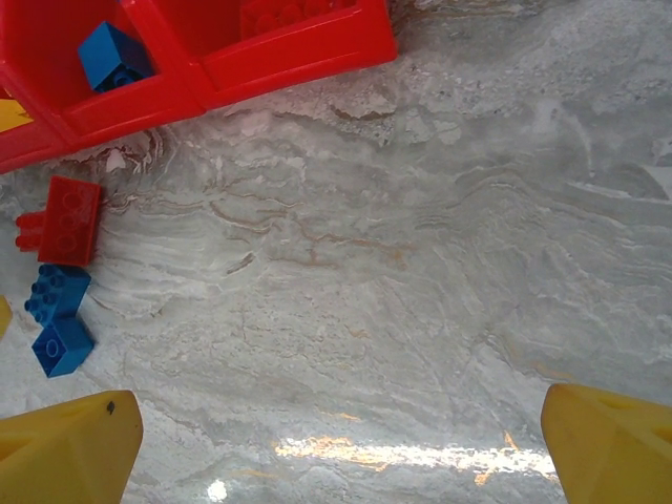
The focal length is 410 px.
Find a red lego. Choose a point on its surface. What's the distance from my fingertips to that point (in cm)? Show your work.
Where the fingertips would meet: pixel (342, 407), depth ≈ 9.3 cm
Red lego: pixel (59, 231), depth ≈ 30.3 cm
Forward = object depth - fingertip depth = 30.3 - 9.3 = 21.0 cm
Right of the fingertips ≈ -20.9 cm
Down from the fingertips ≈ -5.1 cm
Distance = √(forward² + right² + down²) = √(21.0² + (-20.9)² + (-5.1)²) = 30.1 cm
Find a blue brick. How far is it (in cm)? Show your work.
Pixel: (59, 289)
Edges: (43, 326), (68, 267)
Apparent span = √((68 - 43)² + (326 - 267)²) = 64 px
Physical span ≈ 5.0 cm
Depth = focal length · physical span / apparent span = 410 · 5.0 / 64 = 32.0 cm
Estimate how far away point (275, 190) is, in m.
0.258
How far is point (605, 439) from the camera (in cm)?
7.3
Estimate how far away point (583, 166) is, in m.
0.189
